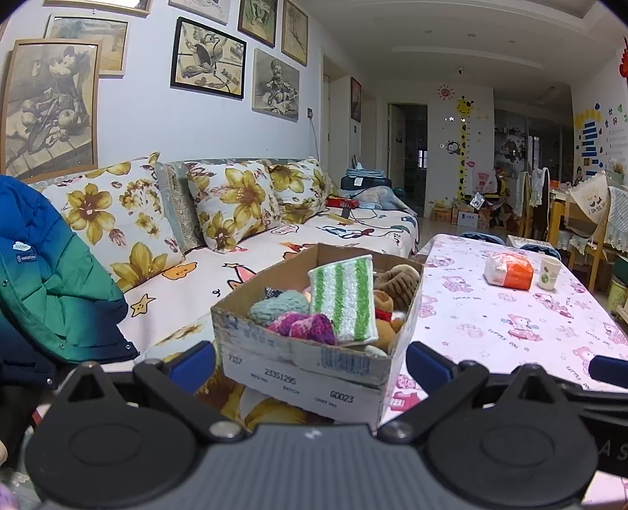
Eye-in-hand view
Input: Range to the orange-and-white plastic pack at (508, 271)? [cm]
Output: Its depth is about 59.5 centimeters.
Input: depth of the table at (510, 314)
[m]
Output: Roughly 0.487 meters.
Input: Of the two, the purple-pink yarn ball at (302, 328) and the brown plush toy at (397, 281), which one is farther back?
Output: The brown plush toy, by depth.
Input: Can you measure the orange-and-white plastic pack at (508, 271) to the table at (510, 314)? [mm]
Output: I get 159 millimeters.
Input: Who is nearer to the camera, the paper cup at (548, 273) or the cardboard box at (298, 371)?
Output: the cardboard box
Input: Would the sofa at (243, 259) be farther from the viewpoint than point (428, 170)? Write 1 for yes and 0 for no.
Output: 0
